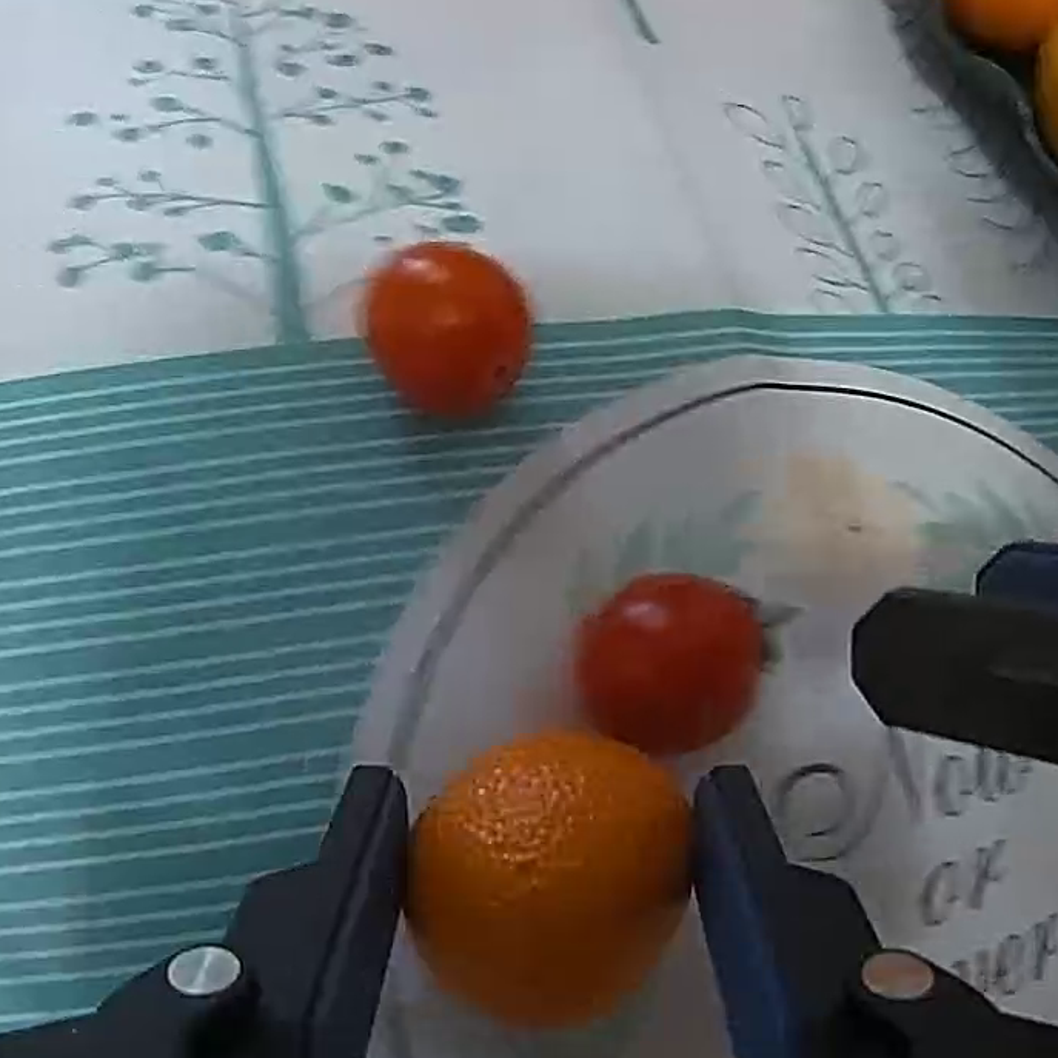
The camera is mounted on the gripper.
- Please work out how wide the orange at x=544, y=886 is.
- Roughly 33 millimetres.
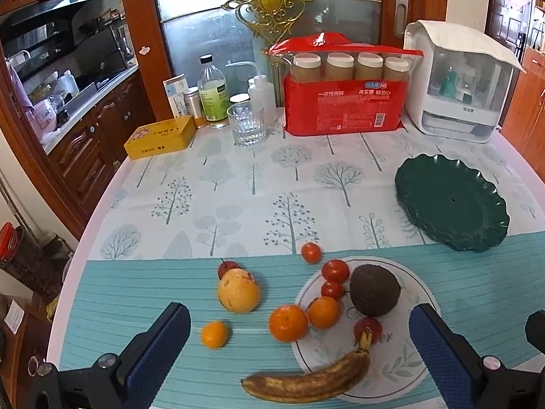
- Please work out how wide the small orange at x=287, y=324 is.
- Roughly 46 millimetres.
